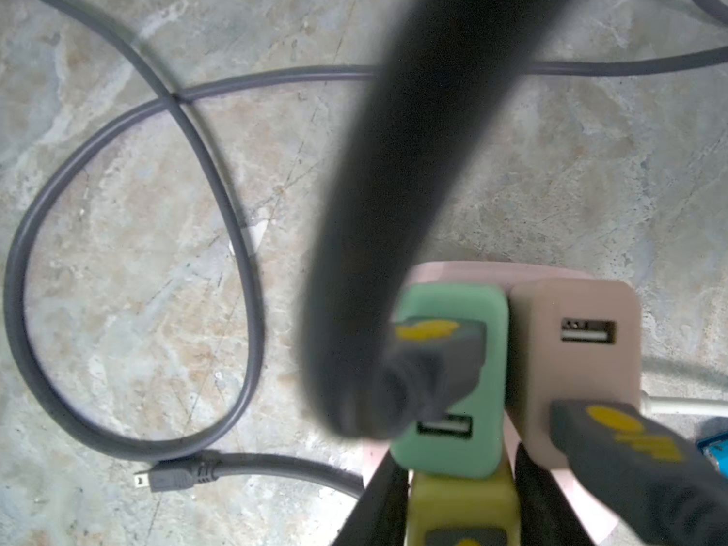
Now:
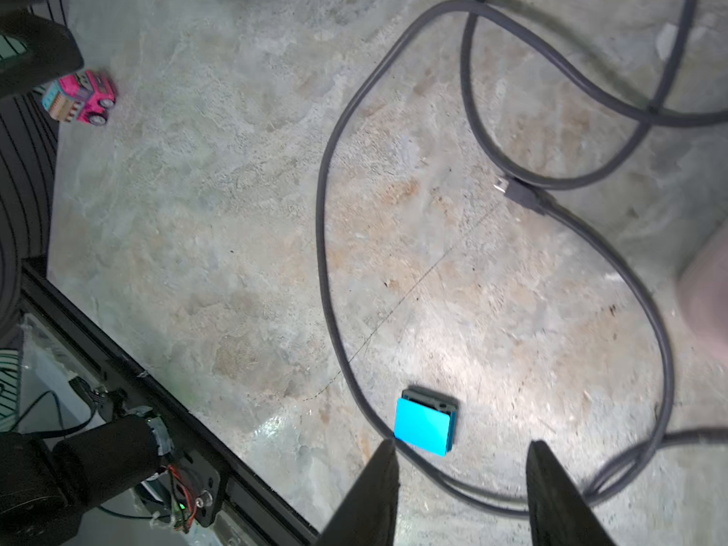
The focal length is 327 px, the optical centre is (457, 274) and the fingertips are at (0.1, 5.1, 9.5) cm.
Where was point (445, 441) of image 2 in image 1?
out of view
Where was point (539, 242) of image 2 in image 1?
[232, 505]
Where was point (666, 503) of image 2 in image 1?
out of view
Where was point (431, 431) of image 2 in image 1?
out of view
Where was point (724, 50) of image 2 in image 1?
[292, 231]
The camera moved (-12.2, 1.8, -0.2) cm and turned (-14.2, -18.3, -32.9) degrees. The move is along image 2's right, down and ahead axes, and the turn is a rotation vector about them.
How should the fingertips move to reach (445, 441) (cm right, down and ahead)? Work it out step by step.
In image 1: out of view, so can't triangulate
Depth by eye ≈ 21.0 cm
Right of the camera ≈ -0.8 cm
Down from the camera ≈ 10.0 cm
From the fingertips = (right, down, depth) - fingertips = (-0.8, 10.0, 21.0) - (0.1, 5.1, 9.5) = (-0.9, 4.9, 11.5) cm
If I closed now, would that point be between the fingertips? no
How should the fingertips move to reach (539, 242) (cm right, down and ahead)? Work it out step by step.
In image 1: (232, 505)
Lens distortion: small
Corrected for the turn = (232, 505) rotated by (14.2, 18.3, 32.9) degrees = (324, 285)
Disparity in x = 324 - 539 = -215 px
Pixels from centre = 324 - 457 = -133 px
Depth = (focal length · move right - pixels from centre · move ahead) / disparity = (327 · (-12.2) - (-133) · (-0.2)) / (-215) = (-3989.4 - 26.6) / (-215) = -4016 / (-215) = 18.7 cm
Right of the camera = (x - centre x) · depth / focal length = (539 - 457) · 18.7 / 327 = 4.7 cm
Down from the camera = (y - centre y) · depth / focal length = (242 - 274) · 18.7 / 327 = -1.8 cm
From the fingertips = (right, down, depth) - fingertips = (4.7, -1.8, 18.7) - (0.1, 5.1, 9.5) = (4.6, -6.9, 9.2) cm
If I closed now, would that point be between the fingertips? no
